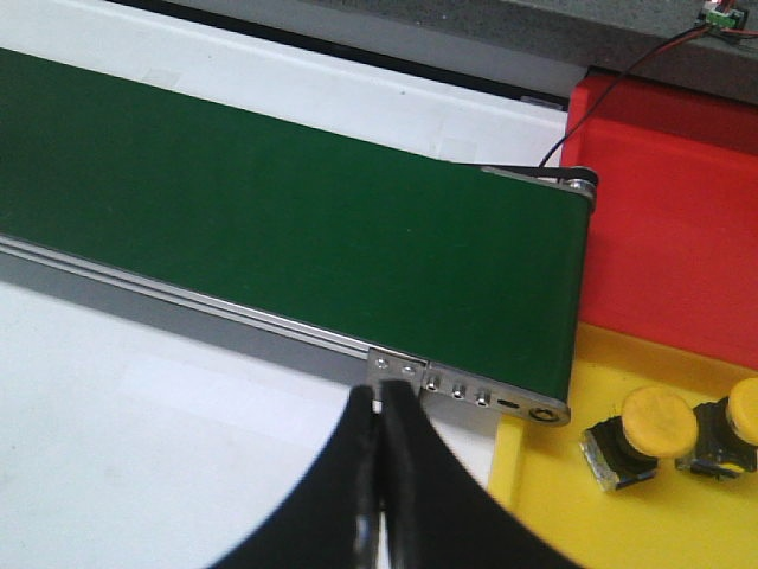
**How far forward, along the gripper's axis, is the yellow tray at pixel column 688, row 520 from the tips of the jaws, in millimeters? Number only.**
178

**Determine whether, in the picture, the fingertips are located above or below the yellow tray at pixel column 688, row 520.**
above

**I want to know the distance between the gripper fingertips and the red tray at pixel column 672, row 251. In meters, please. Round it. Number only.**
0.41

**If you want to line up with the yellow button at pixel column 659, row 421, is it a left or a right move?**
right

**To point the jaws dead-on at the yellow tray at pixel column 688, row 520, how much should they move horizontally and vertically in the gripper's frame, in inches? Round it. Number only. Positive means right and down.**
[7, 7]

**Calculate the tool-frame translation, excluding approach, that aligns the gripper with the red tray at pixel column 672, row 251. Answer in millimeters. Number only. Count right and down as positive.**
[223, 74]

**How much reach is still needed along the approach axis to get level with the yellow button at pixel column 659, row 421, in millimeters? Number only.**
161

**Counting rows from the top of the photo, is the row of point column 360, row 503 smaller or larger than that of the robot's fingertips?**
larger

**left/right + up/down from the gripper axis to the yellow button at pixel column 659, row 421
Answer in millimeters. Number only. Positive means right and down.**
[143, 109]

